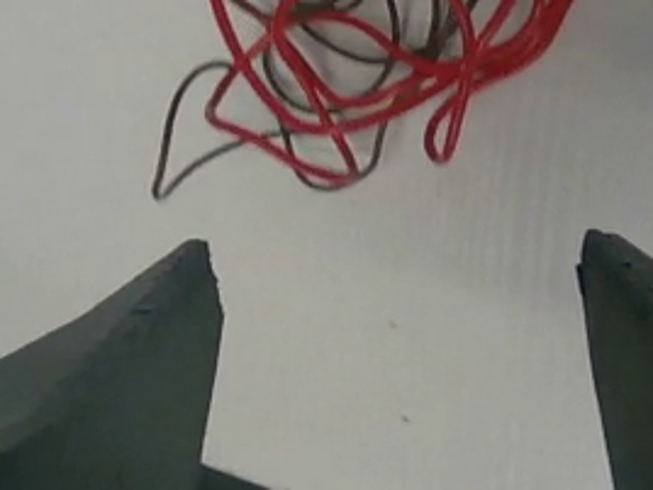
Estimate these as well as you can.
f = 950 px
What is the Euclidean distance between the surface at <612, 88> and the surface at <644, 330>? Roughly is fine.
The distance is about 11 cm.
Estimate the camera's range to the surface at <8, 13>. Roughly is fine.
I'd say 31 cm.
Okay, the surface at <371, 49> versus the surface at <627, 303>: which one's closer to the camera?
The surface at <627, 303> sits closer.
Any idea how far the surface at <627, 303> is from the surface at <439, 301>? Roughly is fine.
Looks like 14 cm.
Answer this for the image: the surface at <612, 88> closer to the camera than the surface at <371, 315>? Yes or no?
Yes
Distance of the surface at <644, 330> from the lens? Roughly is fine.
It's roughly 11 cm from the lens.
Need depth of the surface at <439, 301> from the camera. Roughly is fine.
About 26 cm from the camera.
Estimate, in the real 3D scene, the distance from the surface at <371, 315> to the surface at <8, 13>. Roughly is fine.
About 15 cm.
